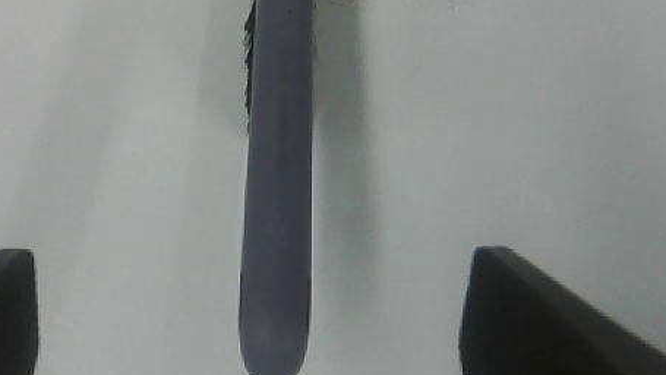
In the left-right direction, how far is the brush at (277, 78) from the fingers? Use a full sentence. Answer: The lateral shift required before the jaws line up with the brush at (277, 78) is 1.6 centimetres to the right.
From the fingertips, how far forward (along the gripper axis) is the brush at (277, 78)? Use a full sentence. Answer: Ignoring sideways offset, the brush at (277, 78) is ahead of the fingertips along the gripper's pointing direction by 18.6 centimetres.
